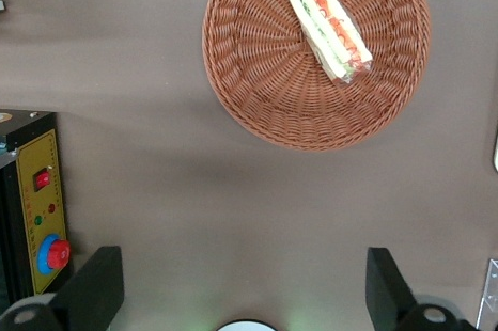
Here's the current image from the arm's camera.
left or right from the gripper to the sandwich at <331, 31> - right
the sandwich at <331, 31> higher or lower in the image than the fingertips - higher
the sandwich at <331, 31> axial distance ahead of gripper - 13 in
